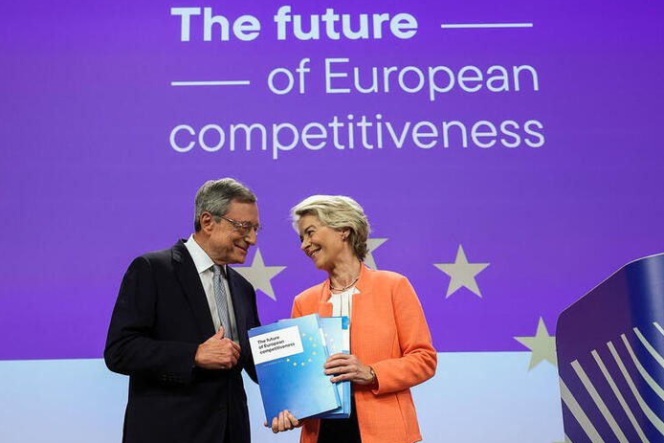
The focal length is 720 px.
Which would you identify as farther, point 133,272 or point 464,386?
point 464,386

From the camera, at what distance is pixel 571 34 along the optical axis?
3.59m

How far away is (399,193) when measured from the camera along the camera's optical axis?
330cm

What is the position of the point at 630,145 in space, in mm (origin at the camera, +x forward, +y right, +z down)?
(3431, 1410, -358)

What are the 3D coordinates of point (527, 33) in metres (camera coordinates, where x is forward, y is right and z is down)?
(3.59, 0.97, -0.93)

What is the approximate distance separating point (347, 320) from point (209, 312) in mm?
458

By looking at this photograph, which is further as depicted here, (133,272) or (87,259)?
(87,259)

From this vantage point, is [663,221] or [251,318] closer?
[251,318]

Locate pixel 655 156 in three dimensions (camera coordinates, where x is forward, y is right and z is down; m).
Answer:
(3.42, 1.52, -0.31)

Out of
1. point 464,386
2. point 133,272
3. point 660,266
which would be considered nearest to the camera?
point 660,266

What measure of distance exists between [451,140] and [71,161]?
5.73ft

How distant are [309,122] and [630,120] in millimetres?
1544

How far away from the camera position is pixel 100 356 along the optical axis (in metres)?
3.03

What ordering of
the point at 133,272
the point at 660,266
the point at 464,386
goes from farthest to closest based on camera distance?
the point at 464,386
the point at 133,272
the point at 660,266

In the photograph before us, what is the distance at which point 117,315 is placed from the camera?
7.19 ft

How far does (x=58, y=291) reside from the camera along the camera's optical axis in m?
3.09

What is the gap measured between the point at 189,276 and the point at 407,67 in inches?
67.3

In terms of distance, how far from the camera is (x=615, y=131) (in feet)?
11.3

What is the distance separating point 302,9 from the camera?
3571 millimetres

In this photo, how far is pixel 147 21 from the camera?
11.6 ft

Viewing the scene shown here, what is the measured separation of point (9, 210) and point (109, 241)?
479 millimetres

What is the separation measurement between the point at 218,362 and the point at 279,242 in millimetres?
1146

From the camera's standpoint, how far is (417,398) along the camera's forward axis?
3.04m
